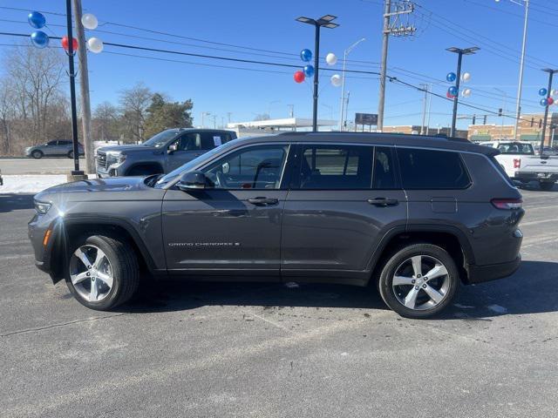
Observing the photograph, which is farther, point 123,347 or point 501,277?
point 501,277

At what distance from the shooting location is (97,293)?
4.11m

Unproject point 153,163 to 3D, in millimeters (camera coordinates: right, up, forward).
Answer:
(-3256, 1183, 10867)

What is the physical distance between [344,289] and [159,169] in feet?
24.5

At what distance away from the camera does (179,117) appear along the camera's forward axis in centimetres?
5966

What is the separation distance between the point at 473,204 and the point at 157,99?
216 feet

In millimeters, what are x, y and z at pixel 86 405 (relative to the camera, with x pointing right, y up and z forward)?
(-1231, -1258, 2691)

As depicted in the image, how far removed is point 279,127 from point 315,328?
5324 centimetres

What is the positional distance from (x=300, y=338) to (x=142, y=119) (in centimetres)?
7189

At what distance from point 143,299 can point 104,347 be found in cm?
105

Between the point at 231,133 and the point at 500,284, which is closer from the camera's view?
the point at 500,284

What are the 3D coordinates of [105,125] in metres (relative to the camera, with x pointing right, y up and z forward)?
(-32.16, 15.40, 77.75)

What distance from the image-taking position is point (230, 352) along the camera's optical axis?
342 cm

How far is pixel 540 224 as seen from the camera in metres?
9.44

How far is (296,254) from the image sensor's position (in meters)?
4.01

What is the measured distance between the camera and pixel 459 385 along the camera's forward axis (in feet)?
9.91

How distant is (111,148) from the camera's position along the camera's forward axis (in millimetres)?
11203

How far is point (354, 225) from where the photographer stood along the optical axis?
3.94m

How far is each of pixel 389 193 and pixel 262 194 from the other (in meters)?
1.20

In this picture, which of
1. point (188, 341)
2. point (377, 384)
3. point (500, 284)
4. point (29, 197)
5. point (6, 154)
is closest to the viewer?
point (377, 384)

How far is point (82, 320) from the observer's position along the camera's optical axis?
3924 millimetres

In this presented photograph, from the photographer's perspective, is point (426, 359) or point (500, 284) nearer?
point (426, 359)

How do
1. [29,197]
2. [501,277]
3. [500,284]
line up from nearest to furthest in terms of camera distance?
[501,277], [500,284], [29,197]
